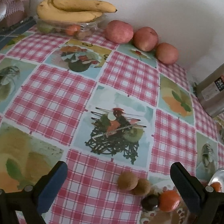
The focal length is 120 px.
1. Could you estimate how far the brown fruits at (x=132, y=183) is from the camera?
5.3 inches
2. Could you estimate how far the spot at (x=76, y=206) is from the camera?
4.7 inches
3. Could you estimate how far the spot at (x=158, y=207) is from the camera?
5.5 inches
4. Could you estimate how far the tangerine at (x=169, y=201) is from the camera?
5.0 inches
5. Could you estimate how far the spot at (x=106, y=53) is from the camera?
10.5 inches
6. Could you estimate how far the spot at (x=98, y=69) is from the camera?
9.2 inches
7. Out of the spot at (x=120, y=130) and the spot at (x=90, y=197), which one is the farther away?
the spot at (x=120, y=130)
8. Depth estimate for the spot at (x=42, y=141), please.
5.7 inches
